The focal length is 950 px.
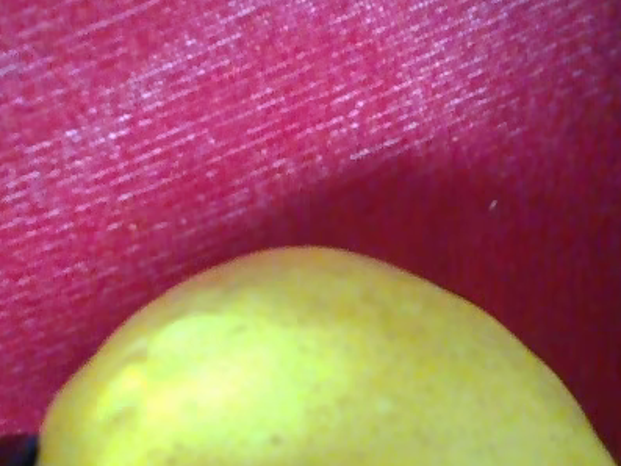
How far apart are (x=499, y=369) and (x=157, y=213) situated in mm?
71

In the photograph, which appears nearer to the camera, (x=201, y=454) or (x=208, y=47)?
(x=201, y=454)

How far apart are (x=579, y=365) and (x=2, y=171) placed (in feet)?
0.330

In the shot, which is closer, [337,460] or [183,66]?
[337,460]

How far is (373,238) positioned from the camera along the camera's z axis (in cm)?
15.4

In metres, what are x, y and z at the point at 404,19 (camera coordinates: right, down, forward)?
(0.014, -0.033, 0.147)

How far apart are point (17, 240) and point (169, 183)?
2.5 cm

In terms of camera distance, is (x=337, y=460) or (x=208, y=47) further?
(x=208, y=47)

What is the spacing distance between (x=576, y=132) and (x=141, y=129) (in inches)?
2.72

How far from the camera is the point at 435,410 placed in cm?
8.9

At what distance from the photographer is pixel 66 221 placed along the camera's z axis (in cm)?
14.9

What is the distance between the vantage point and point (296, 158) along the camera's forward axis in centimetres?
15.0

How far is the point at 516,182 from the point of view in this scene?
0.155 meters

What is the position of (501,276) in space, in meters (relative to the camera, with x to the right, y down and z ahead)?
(0.032, 0.007, 0.159)

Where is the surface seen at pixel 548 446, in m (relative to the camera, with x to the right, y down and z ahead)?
(0.023, 0.021, 0.092)

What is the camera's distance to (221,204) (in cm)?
15.1

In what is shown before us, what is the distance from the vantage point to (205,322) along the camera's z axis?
9.8cm

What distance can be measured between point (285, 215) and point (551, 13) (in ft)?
0.170

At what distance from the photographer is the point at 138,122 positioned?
0.147m

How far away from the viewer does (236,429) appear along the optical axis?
87mm
